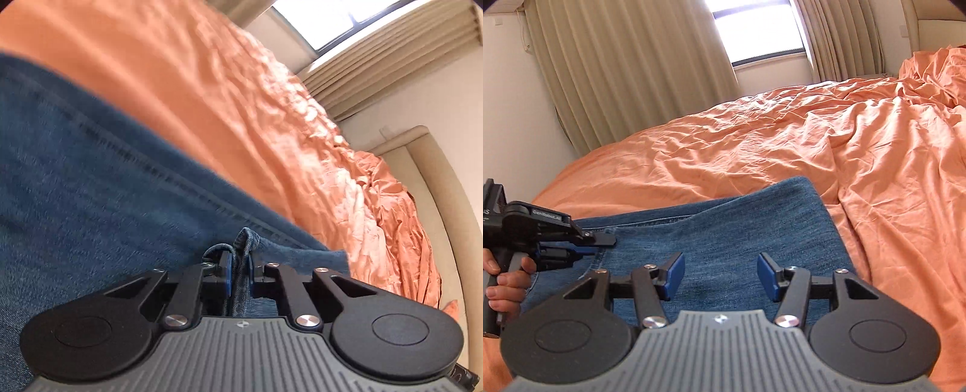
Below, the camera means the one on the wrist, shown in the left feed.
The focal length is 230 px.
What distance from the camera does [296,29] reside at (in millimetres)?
1194

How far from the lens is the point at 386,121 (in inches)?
56.22

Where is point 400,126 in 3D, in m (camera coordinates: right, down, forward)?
(1.192, -0.566, 1.320)

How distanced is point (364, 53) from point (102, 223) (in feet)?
5.546

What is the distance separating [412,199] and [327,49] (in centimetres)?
121.4

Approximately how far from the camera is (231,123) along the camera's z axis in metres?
0.252

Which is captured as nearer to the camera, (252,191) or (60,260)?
(60,260)

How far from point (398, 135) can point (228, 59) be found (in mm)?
1455

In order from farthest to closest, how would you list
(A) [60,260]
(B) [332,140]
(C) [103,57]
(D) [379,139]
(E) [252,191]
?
(D) [379,139] > (B) [332,140] > (E) [252,191] > (C) [103,57] > (A) [60,260]

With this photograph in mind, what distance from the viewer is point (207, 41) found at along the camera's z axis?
0.327 metres

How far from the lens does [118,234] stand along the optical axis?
11.5 cm

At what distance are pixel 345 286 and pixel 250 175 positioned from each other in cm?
18.7

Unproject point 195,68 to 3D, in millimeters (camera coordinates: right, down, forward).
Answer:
(-65, -181, 263)

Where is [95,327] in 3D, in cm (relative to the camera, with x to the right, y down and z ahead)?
(-4.4, 3.8, 4.9)

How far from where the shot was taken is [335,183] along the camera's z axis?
1.620ft

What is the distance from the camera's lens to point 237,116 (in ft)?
0.931

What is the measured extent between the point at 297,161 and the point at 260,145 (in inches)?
4.83

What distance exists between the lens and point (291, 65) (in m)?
1.346

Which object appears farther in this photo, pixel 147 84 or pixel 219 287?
pixel 147 84

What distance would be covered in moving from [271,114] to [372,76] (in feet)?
4.806

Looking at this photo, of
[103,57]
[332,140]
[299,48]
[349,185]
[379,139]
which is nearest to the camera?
[103,57]

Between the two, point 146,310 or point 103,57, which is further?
point 103,57

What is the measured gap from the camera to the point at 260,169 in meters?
0.268
